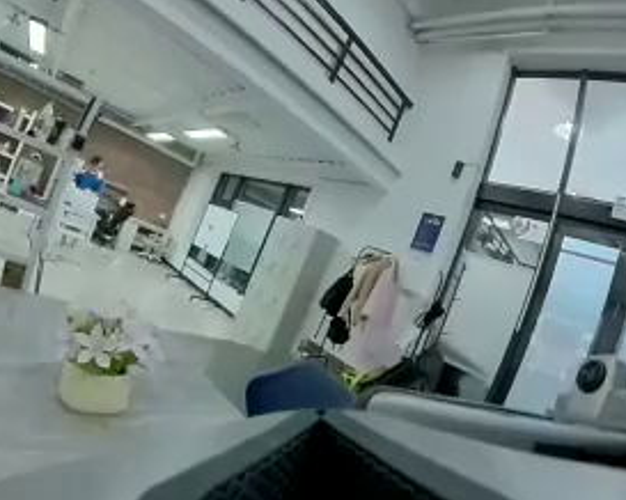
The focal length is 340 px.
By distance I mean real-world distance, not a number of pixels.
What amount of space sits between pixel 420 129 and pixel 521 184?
4.936 ft

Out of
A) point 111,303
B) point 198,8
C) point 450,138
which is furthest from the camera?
point 450,138

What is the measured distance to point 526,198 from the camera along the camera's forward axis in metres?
3.444

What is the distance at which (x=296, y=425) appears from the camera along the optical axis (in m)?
0.095

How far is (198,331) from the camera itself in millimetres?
4103

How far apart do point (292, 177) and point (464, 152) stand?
9.114 ft

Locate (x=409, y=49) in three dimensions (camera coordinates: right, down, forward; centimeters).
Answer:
(134.3, -281.9, 437.5)

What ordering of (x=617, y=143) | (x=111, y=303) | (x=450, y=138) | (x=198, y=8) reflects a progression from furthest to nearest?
(x=450, y=138) → (x=617, y=143) → (x=198, y=8) → (x=111, y=303)

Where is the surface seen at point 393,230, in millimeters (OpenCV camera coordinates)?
(976, -238, 4154)

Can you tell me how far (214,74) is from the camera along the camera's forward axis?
3.392 m

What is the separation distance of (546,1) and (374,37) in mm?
2163

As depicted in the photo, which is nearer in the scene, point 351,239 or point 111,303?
point 111,303

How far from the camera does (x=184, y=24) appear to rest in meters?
2.219

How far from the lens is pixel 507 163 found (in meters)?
3.704

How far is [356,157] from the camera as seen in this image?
388.6 cm

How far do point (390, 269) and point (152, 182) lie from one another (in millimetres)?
4933

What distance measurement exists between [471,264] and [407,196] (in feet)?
3.782

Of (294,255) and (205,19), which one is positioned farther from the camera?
(294,255)

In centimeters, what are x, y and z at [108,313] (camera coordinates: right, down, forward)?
(-33.7, 10.5, 52.4)

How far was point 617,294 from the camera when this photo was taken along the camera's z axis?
262.6 centimetres

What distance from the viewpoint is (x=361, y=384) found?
10.568 ft

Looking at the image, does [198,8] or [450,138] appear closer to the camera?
[198,8]

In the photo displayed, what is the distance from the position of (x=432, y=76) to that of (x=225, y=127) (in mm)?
3020
